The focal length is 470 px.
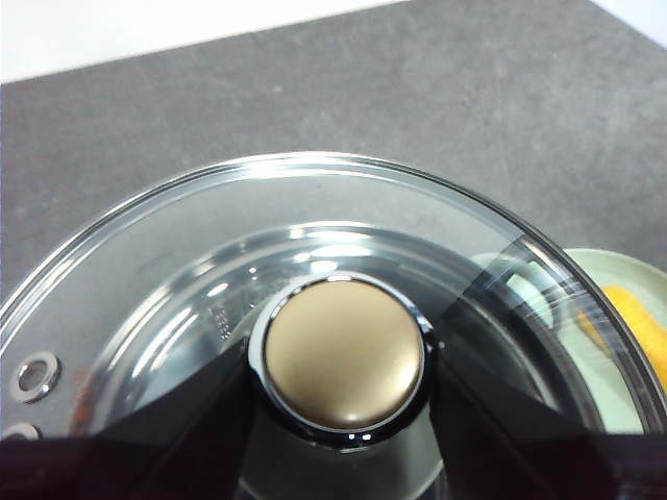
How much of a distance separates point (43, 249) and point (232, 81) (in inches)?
11.62

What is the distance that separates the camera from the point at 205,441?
0.09 metres

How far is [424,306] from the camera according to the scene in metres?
0.17

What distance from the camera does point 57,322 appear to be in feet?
0.52

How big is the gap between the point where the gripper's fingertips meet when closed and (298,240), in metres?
0.06

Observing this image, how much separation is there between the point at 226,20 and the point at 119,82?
16.6cm

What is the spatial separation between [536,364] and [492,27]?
68.1 centimetres

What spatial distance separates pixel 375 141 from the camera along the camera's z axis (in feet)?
1.77

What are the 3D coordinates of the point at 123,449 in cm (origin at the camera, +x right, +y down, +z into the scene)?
(-3.3, 3.0, 7.2)

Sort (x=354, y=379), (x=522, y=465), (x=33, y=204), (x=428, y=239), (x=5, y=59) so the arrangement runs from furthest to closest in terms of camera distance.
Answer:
(x=5, y=59) → (x=33, y=204) → (x=428, y=239) → (x=354, y=379) → (x=522, y=465)

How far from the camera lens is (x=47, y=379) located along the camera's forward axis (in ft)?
0.49

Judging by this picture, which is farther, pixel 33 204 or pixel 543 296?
pixel 33 204

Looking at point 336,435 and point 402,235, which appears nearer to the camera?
point 336,435

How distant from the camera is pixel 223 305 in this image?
0.17 metres

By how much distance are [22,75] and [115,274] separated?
53.0 cm

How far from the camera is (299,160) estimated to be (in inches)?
7.88

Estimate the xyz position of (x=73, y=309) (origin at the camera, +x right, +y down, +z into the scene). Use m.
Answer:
(-0.090, 0.020, 0.161)

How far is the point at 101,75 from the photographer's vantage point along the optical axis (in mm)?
578

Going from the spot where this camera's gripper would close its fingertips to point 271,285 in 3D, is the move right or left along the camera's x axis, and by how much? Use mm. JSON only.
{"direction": "left", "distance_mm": 25}

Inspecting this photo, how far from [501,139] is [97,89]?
0.48 meters

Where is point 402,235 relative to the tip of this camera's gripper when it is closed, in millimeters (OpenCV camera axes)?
(24, -33, 53)

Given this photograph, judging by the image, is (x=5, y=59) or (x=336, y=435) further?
(x=5, y=59)

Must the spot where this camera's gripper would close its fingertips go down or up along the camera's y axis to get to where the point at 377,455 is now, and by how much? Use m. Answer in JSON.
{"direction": "down", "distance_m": 0.021}

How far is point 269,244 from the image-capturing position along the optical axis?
18.2cm

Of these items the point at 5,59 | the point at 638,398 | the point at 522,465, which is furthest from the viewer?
the point at 5,59

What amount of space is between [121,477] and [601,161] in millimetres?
594

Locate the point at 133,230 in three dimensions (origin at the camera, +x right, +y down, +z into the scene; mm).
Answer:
(-77, -8, 178)
